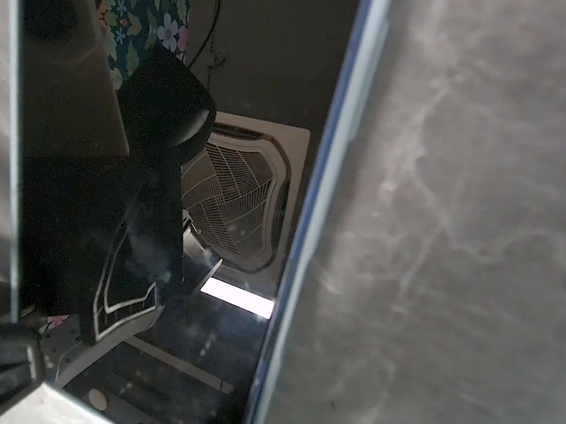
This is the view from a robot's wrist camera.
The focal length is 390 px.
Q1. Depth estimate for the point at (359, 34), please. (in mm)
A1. Approx. 75 mm.

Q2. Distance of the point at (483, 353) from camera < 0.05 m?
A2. Nope.

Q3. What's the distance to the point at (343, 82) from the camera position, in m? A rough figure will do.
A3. Approx. 0.08 m.

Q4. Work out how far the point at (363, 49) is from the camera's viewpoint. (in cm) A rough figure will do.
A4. Approx. 8 cm.

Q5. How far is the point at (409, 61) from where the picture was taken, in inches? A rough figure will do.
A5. Approx. 3 in.

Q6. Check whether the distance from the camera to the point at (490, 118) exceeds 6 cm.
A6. Yep.

